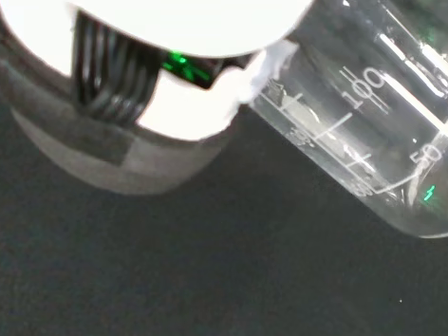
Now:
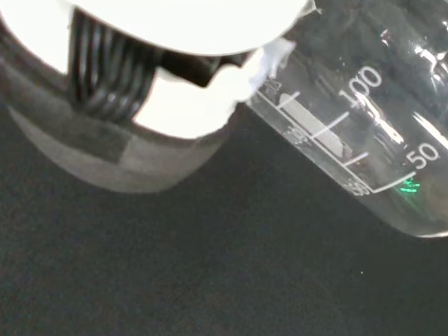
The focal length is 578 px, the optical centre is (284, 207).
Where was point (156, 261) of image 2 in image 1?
[174, 295]
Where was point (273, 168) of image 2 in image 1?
[293, 192]
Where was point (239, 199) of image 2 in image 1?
[259, 227]
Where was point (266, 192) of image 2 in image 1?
[287, 217]
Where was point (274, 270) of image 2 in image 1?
[302, 300]
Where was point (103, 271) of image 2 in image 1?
[120, 308]
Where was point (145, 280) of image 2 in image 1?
[164, 316]
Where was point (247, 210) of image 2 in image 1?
[268, 237]
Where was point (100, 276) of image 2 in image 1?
[117, 313]
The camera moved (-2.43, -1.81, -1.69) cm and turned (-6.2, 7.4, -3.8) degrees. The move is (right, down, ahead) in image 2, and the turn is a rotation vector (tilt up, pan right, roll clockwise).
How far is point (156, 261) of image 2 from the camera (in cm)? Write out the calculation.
Match in image 1: (174, 295)
Lens distortion: small
Corrected for the turn = (174, 295) rotated by (6.2, -7.4, 3.8) degrees = (92, 224)
Parallax in x = 92 - 156 = -64 px
Pixels from centre = 92 - 284 = -192 px
Depth = (focal length * move right - pixels from centre * move ahead) / parallax = (578 * (-2.43) - (-192) * (-1.69)) / (-64) = (-1404.54 - 324.48) / (-64) = -1729.02 / (-64) = 27.0 cm
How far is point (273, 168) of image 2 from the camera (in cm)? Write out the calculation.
Match in image 1: (293, 192)
Lens distortion: small
Corrected for the turn = (293, 192) rotated by (6.2, -7.4, 3.8) degrees = (221, 127)
Parallax in x = 221 - 273 = -52 px
Pixels from centre = 221 - 284 = -63 px
Depth = (focal length * move right - pixels from centre * move ahead) / parallax = (578 * (-2.43) - (-63) * (-1.69)) / (-52) = (-1404.54 - 106.47) / (-52) = -1511.01 / (-52) = 29.1 cm
